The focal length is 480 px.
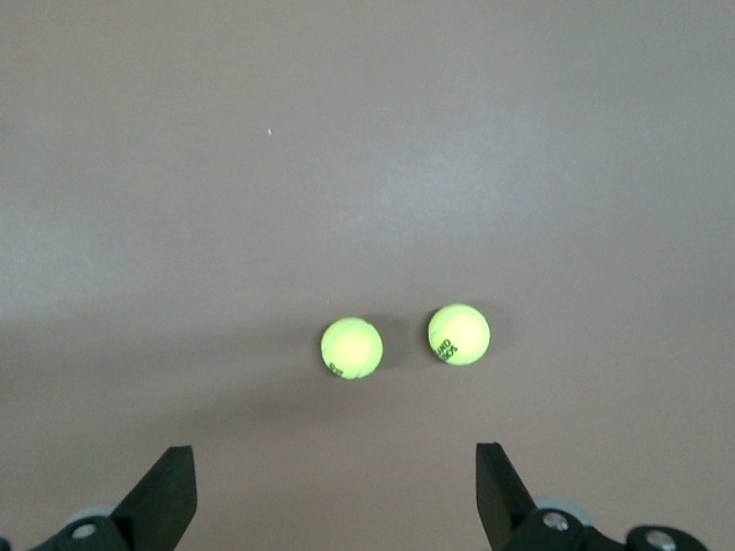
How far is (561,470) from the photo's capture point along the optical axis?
57.6 cm

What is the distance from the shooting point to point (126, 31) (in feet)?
1.807

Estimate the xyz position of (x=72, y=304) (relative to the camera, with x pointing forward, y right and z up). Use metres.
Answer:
(0.569, -0.354, -0.035)

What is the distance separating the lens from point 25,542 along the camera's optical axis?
58.7 cm

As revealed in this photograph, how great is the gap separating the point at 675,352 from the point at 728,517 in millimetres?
215

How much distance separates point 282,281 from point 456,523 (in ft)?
1.196

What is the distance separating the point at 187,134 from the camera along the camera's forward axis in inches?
21.92

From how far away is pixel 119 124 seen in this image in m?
0.557

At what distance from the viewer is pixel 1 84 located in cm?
55.5

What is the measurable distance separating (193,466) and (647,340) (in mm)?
566

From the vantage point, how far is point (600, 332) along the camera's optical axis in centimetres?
56.6

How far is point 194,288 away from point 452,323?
304mm

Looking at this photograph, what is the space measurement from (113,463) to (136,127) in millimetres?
407

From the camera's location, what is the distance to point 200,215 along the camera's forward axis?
1.844 ft

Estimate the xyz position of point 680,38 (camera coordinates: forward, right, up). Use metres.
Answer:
(0.545, 0.358, 0.271)

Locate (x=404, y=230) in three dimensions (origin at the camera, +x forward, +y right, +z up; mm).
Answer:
(561, 43, 53)

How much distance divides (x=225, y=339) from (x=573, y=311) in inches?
16.37

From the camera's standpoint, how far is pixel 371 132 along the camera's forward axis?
1.821 feet
